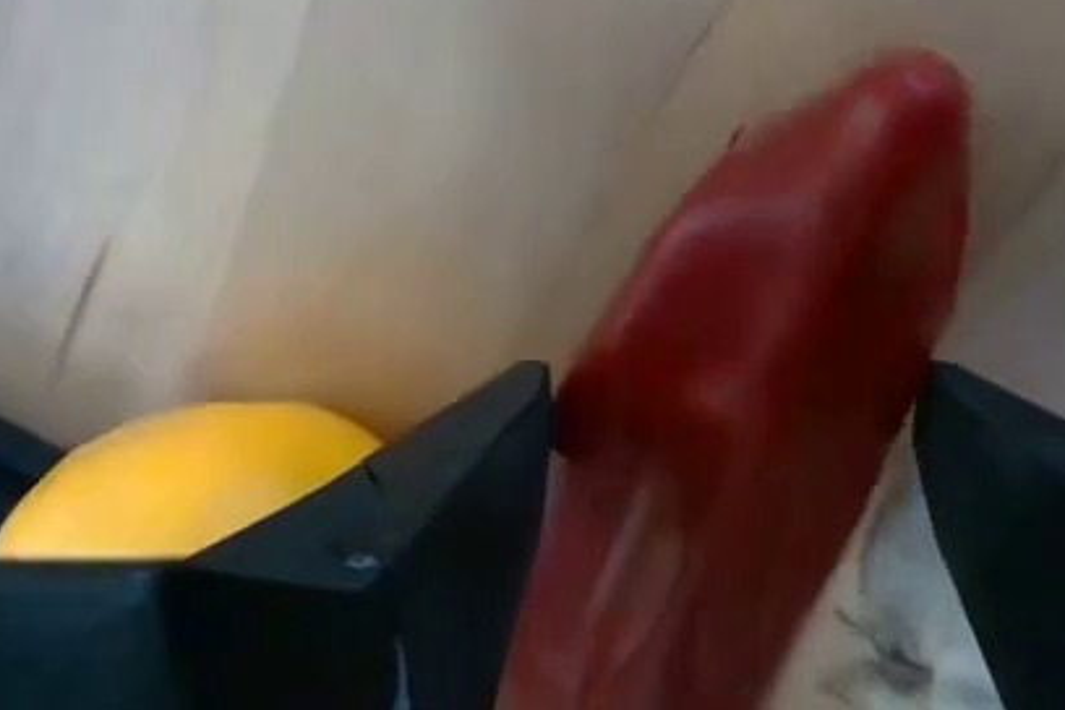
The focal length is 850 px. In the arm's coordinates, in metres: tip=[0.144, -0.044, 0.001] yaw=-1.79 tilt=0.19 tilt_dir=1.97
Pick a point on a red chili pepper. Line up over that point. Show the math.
Red chili pepper: at (768, 390)
Where the gripper would land: (709, 401)
Offset right in the picture ≈ 0.008 m
Offset up in the picture ≈ 0.011 m
Picture right, in the arm's axes = (cos(yaw), sin(yaw)) = (cos(-1.79), sin(-1.79)) = (-0.217, -0.976)
Picture up, in the arm's axes = (-sin(yaw), cos(yaw)) = (0.976, -0.217)
Move = offset right × picture right + offset up × picture up = 0.008 × (-0.217, -0.976) + 0.011 × (0.976, -0.217) = (0.009, -0.010) m
Goal = tip + move = (0.144, -0.044) + (0.009, -0.010) = (0.153, -0.054) m
Length of the move = √(0.009² + (-0.010)²) = 0.013 m
Lined up before moving (within 0.02 m)? 0.013 < 0.02, so yes
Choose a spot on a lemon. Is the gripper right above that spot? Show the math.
Lemon: at (184, 481)
Where the gripper would land: (709, 401)
Offset right in the picture ≈ -0.073 m
Offset up in the picture ≈ -0.016 m
Picture right, in the arm's axes = (cos(yaw), sin(yaw)) = (cos(-1.79), sin(-1.79)) = (-0.217, -0.976)
Picture up, in the arm's axes = (-sin(yaw), cos(yaw)) = (0.976, -0.217)
Move = offset right × picture right + offset up × picture up = -0.073 × (-0.217, -0.976) + (-0.016) × (0.976, -0.217) = (0.000, 0.075) m
Goal = tip + move = (0.144, -0.044) + (0.000, 0.075) = (0.144, 0.031) m
Length of the move = √(0.000² + 0.075²) = 0.075 m
Lined up (within 0.02 m)? 0.075 ≥ 0.02, so no
